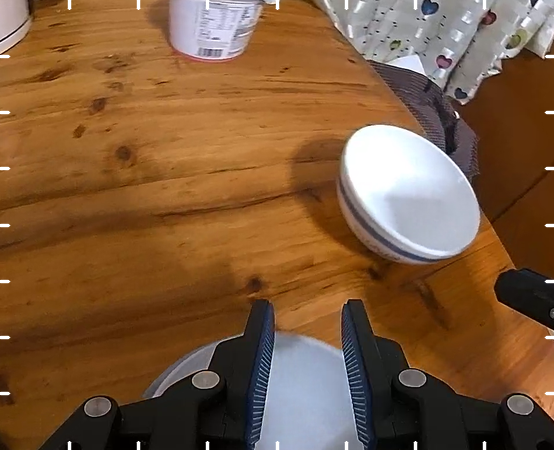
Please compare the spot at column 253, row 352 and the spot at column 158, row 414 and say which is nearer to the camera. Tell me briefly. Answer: That would be the spot at column 158, row 414.
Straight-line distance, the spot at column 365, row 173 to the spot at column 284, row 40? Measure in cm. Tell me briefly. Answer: About 26.5 cm apart.
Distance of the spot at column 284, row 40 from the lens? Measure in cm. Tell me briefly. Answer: Depth: 41.4 cm.
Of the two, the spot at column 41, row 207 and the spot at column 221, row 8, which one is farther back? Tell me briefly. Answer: The spot at column 221, row 8, it's more distant.
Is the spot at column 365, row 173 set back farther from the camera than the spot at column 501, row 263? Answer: no
